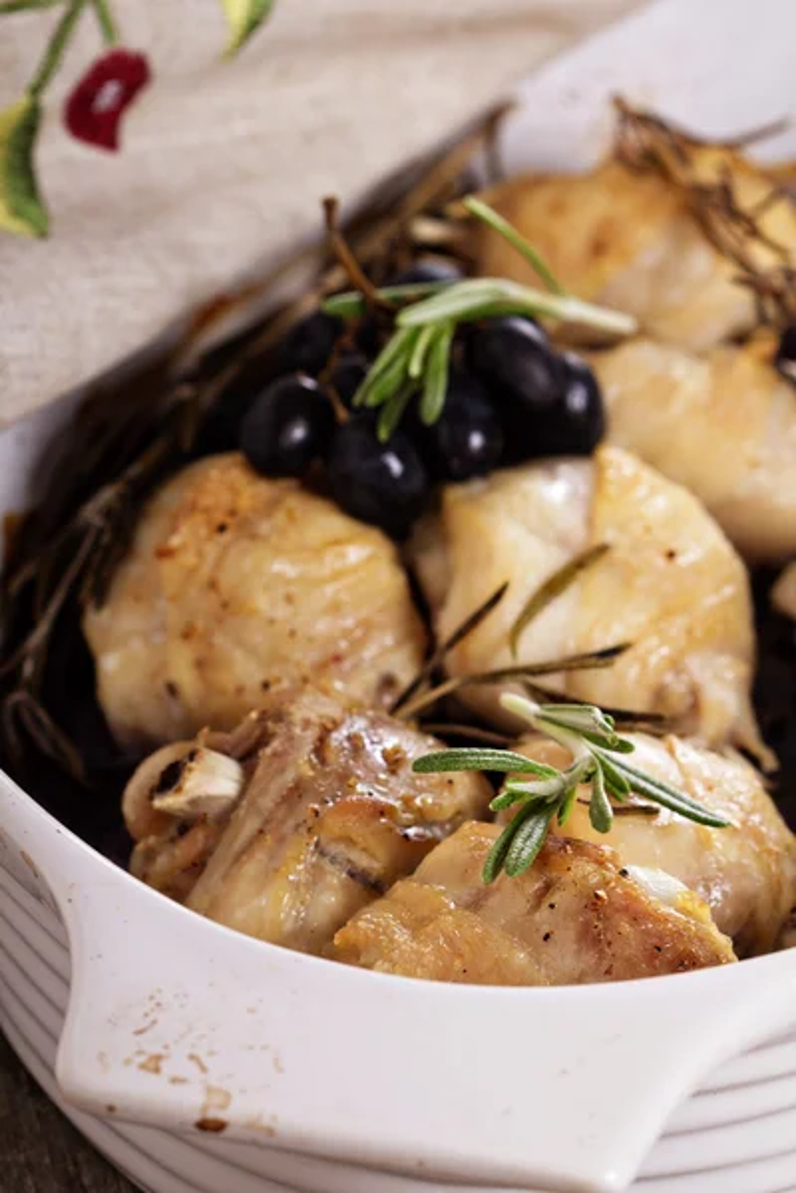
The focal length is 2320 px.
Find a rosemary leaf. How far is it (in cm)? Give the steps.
Location: (480, 762)
Endpoints: (414, 760), (558, 772)
Apparent span = √((558 - 414)² + (772 - 760)²) = 144 px
Physical span ≈ 2.7 cm
Depth = focal length × physical span / apparent span = 2320 × 2.7 / 144 = 43.5 cm
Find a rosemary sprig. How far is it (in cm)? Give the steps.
Location: (556, 782)
Endpoints: (416, 770), (731, 822)
Apparent span = √((731 - 416)² + (822 - 770)²) = 319 px
Physical span ≈ 6.0 cm
Depth = focal length × physical span / apparent span = 2320 × 6.0 / 319 = 43.6 cm
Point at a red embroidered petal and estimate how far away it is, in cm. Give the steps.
Location: (106, 98)
Endpoints: (78, 140), (132, 50)
Apparent span = √((132 - 78)² + (140 - 50)²) = 105 px
Physical span ≈ 2.6 cm
Depth = focal length × physical span / apparent span = 2320 × 2.6 / 105 = 57.4 cm
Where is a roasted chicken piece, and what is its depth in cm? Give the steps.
Location: (532, 919)
Endpoints: (353, 919), (727, 939)
Apparent span = √((727 - 353)² + (939 - 919)²) = 375 px
Physical span ≈ 6.9 cm
Depth = focal length × physical span / apparent span = 2320 × 6.9 / 375 = 42.7 cm
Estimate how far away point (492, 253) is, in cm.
64.8
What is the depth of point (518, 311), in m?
0.548
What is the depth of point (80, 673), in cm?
57.2
